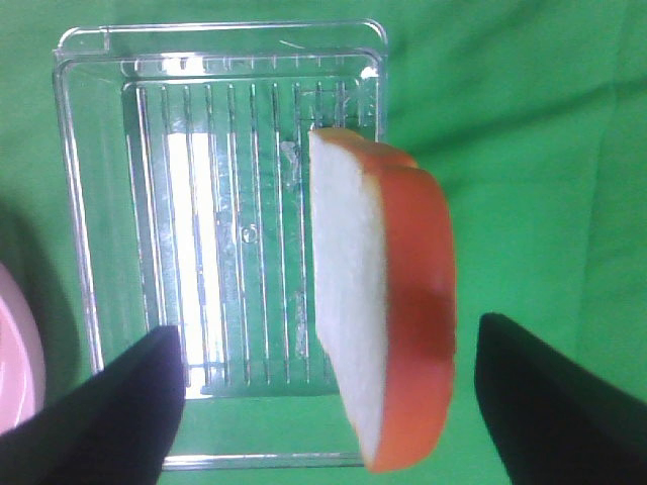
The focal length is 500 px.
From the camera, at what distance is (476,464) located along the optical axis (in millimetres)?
299

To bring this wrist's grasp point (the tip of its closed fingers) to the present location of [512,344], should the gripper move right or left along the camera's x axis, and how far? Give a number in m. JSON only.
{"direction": "right", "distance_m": 0.037}

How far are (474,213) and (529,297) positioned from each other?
0.057 meters

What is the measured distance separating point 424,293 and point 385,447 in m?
0.052

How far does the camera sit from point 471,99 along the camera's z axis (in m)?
0.254

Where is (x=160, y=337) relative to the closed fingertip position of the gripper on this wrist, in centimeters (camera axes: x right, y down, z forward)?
(-3.5, -0.7, -1.3)

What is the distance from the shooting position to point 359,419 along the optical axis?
0.168 meters

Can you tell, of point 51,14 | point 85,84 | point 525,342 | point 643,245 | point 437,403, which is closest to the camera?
point 525,342

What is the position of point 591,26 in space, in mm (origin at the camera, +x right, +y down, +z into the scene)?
(130, -96, 247)

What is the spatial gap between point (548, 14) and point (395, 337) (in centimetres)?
19.4

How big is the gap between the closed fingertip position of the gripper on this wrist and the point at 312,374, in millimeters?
173

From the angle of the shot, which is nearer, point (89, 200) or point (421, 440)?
point (421, 440)

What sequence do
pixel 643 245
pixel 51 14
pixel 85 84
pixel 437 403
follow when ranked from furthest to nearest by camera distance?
pixel 643 245, pixel 51 14, pixel 85 84, pixel 437 403

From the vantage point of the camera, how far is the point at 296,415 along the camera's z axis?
0.959ft

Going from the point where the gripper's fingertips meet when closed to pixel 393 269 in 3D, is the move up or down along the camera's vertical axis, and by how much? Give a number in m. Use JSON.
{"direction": "up", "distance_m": 0.020}

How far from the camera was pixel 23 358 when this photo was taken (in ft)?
0.813

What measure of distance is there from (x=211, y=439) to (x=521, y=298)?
0.193 meters

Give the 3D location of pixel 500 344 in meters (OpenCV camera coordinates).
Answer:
(0.037, 0.025, 0.105)

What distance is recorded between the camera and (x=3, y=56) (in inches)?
9.78

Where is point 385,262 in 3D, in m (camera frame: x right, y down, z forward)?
(0.016, 0.010, 0.132)

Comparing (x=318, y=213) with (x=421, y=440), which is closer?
(x=421, y=440)

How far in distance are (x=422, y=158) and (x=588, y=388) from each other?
18.6 centimetres

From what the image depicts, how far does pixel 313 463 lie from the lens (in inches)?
9.60

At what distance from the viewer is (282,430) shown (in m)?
0.295

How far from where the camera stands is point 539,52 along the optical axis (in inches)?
9.82
